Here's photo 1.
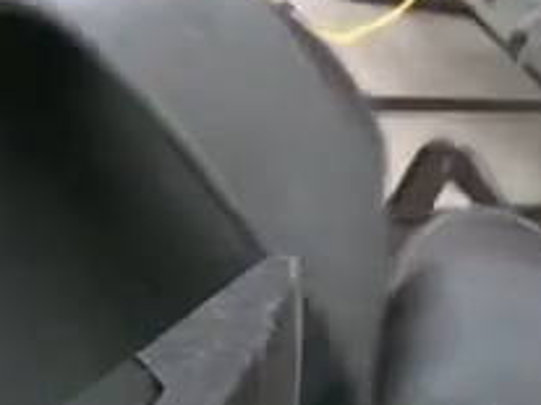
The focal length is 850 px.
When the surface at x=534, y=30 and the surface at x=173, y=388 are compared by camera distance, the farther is the surface at x=534, y=30.
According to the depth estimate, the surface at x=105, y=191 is 17 centimeters from the camera.
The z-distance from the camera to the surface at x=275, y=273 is 10 centimeters.
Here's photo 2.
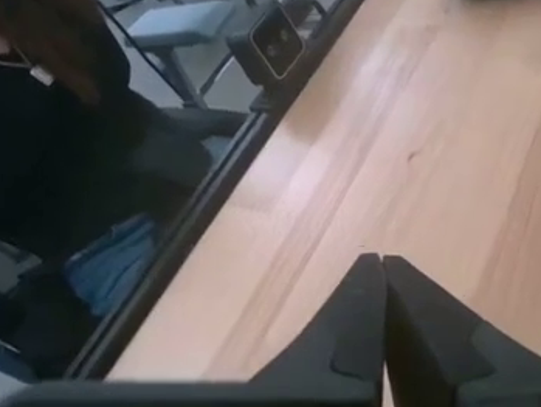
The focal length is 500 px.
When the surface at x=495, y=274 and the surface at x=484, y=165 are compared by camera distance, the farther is the surface at x=484, y=165.
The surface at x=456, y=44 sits 33 centimeters from the camera.
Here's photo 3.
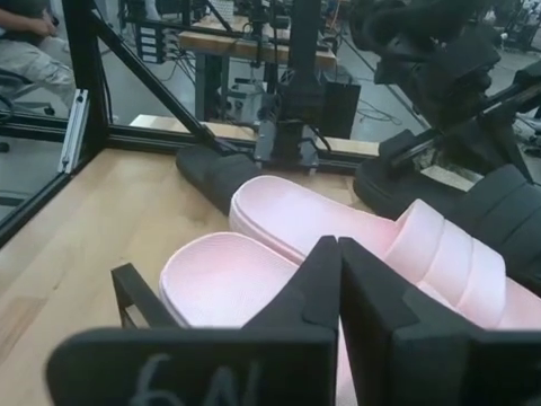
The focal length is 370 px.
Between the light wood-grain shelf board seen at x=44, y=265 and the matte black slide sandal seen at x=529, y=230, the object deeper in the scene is the light wood-grain shelf board.
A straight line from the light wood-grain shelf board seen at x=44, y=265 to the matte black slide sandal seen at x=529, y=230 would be 51 centimeters long.
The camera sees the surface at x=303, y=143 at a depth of 74 centimeters.
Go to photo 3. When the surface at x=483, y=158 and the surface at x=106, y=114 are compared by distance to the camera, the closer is the surface at x=483, y=158.
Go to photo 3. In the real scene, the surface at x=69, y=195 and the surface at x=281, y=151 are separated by 37 centimeters, point to point.
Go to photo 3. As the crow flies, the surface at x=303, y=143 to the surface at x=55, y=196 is 44 centimeters.
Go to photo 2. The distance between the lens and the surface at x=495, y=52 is 30 centimeters.
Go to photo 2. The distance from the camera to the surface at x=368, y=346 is 7 centimeters.
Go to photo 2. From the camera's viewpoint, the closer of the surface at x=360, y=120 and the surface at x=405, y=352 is the surface at x=405, y=352.
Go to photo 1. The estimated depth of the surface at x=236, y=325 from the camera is 9 centimeters.
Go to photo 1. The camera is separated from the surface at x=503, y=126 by 267 centimeters.
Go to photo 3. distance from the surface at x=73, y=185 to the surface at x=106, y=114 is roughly 18 centimeters
